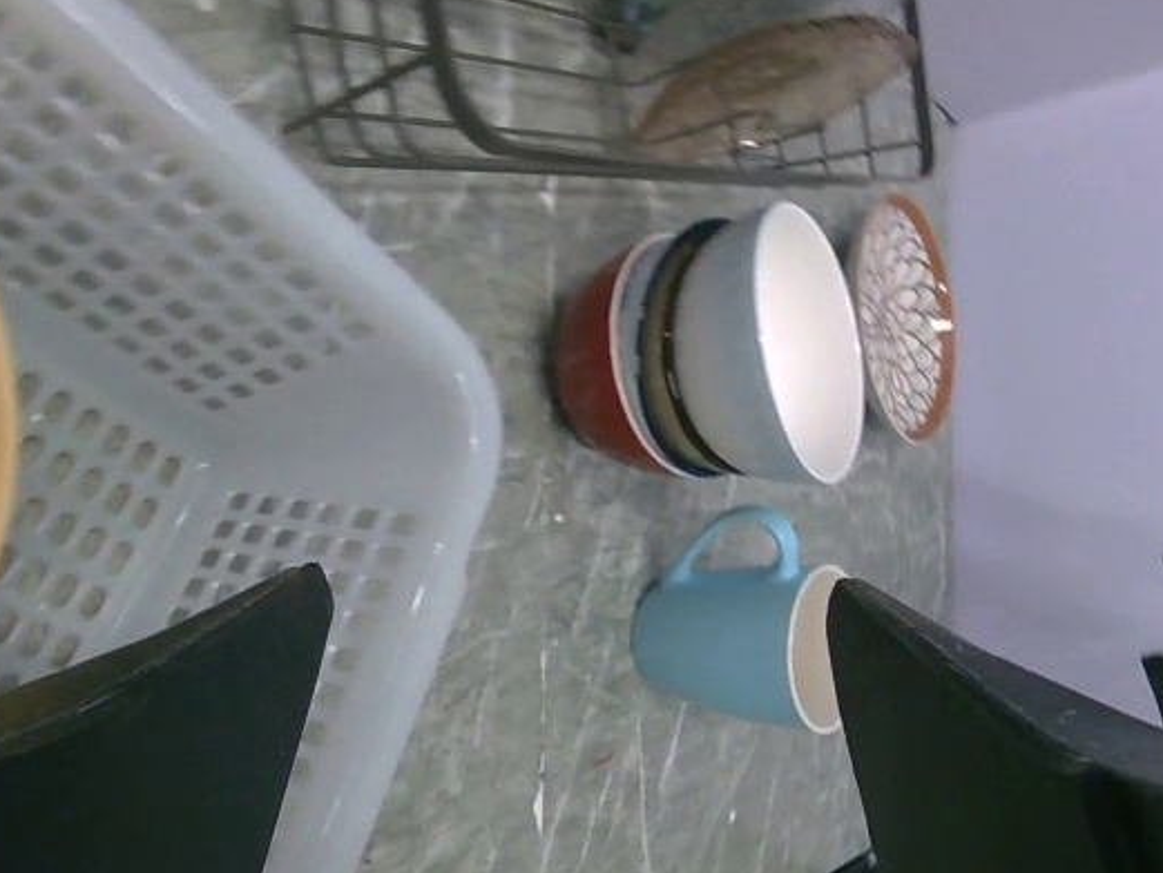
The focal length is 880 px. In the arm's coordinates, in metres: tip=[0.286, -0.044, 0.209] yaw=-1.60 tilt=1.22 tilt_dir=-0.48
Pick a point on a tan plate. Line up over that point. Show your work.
Tan plate: at (773, 83)
Where the gripper would land: (124, 590)
Offset right in the image ~ 0.273 m
Offset up in the image ~ 0.271 m
Image right, in the arm's axes = (cos(yaw), sin(yaw)) = (cos(-1.60), sin(-1.60)) = (-0.029, -1.000)
Image up, in the arm's axes = (-sin(yaw), cos(yaw)) = (1.000, -0.029)
Move = offset right * image right + offset up * image up = 0.273 * (-0.029, -1.000) + 0.271 * (1.000, -0.029) = (0.263, -0.281) m
Goal = tip + move = (0.286, -0.044) + (0.263, -0.281) = (0.549, -0.325) m
Length of the move = sqrt(0.263**2 + (-0.281)**2) = 0.385 m
Lined up already (within 0.02 m)? 0.385 >= 0.02, so no
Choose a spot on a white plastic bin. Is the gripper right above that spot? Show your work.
White plastic bin: at (251, 400)
Where the gripper would land: (124, 590)
Offset right in the image ~ 0.022 m
Offset up in the image ~ 0.061 m
Image right, in the arm's axes = (cos(yaw), sin(yaw)) = (cos(-1.60), sin(-1.60)) = (-0.029, -1.000)
Image up, in the arm's axes = (-sin(yaw), cos(yaw)) = (1.000, -0.029)
Move = offset right * image right + offset up * image up = 0.022 * (-0.029, -1.000) + 0.061 * (1.000, -0.029) = (0.060, -0.024) m
Goal = tip + move = (0.286, -0.044) + (0.060, -0.024) = (0.346, -0.068) m
Length of the move = sqrt(0.060**2 + (-0.024)**2) = 0.065 m
Lined up (within 0.02 m)? 0.065 >= 0.02, so no
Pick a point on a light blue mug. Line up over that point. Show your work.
Light blue mug: at (733, 641)
Where the gripper would land: (124, 590)
Offset right in the image ~ 0.259 m
Offset up in the image ~ -0.020 m
Image right, in the arm's axes = (cos(yaw), sin(yaw)) = (cos(-1.60), sin(-1.60)) = (-0.029, -1.000)
Image up, in the arm's axes = (-sin(yaw), cos(yaw)) = (1.000, -0.029)
Move = offset right * image right + offset up * image up = 0.259 * (-0.029, -1.000) + (-0.020) * (1.000, -0.029) = (-0.028, -0.258) m
Goal = tip + move = (0.286, -0.044) + (-0.028, -0.258) = (0.258, -0.302) m
Length of the move = sqrt((-0.028)**2 + (-0.258)**2) = 0.260 m
Lined up already (within 0.02 m)? 0.260 >= 0.02, so no
